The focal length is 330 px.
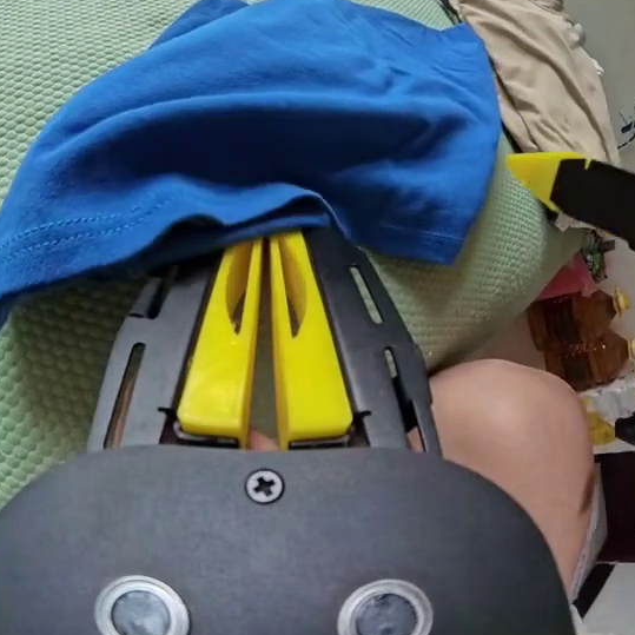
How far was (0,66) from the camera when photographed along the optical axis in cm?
9.8

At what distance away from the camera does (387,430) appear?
7.2cm

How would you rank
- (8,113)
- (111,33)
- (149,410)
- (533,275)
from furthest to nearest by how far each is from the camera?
(533,275)
(111,33)
(8,113)
(149,410)

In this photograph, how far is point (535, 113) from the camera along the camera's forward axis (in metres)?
0.262

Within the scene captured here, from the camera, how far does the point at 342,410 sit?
0.074 metres

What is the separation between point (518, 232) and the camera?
10.35 inches

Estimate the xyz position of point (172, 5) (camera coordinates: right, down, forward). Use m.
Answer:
(-0.109, -0.237, 0.159)

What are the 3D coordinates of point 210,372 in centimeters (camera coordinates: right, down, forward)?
(-2.4, 1.4, 7.5)

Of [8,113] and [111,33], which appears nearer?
[8,113]

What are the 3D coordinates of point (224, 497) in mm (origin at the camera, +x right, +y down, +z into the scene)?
(-15, 32, 52)

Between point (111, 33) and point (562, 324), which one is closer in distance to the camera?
point (111, 33)

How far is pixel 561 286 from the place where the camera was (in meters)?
0.820

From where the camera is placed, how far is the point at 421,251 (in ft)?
0.623

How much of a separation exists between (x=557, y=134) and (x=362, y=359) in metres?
0.347

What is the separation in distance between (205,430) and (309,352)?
0.031 metres

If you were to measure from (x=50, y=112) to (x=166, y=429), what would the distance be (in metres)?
0.187

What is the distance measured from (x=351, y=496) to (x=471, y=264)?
0.693 feet

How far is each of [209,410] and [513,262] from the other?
0.274 metres

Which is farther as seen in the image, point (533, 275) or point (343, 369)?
point (533, 275)

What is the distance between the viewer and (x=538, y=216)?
0.289 meters

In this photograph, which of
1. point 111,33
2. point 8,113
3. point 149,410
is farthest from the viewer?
point 111,33

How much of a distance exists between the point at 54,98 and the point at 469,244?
0.293 m

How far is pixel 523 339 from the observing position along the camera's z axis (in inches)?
39.56
